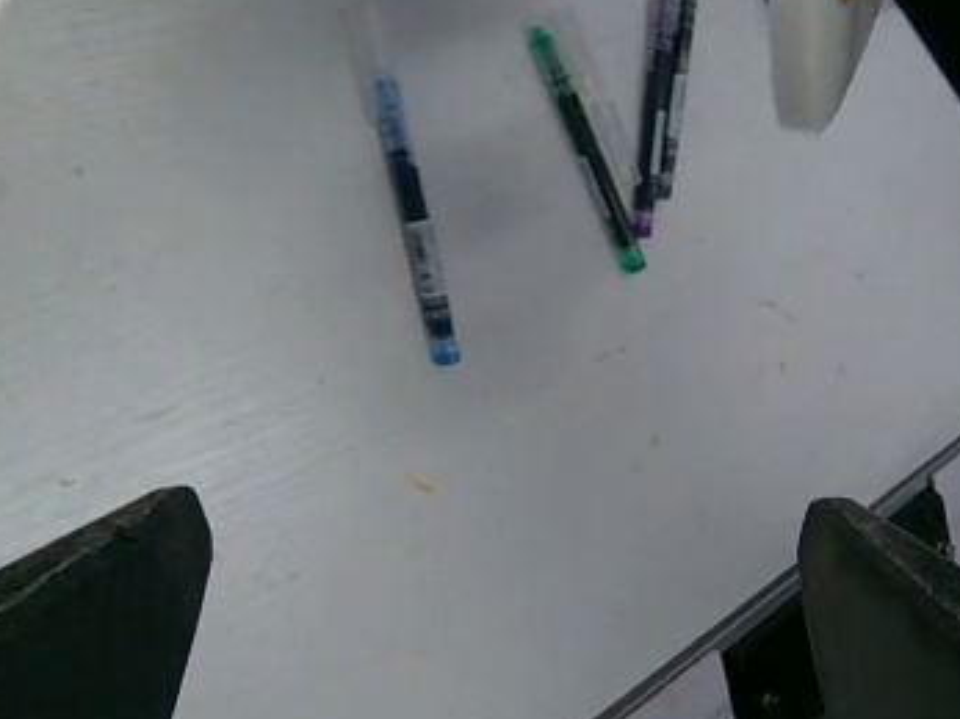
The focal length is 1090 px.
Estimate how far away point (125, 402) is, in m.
0.359
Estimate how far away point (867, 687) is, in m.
0.120
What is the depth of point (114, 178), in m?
0.353
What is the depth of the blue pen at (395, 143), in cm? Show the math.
Actual span: about 13.9 cm
Edge pixels: (360, 8), (452, 364)
Span in pixels = sqrt((452 - 360)^2 + (364 - 8)^2) = 368 px
Distance from the camera = focal length * actual span / span in pixels = 1090 * 13.9 / 368 = 41.2 cm
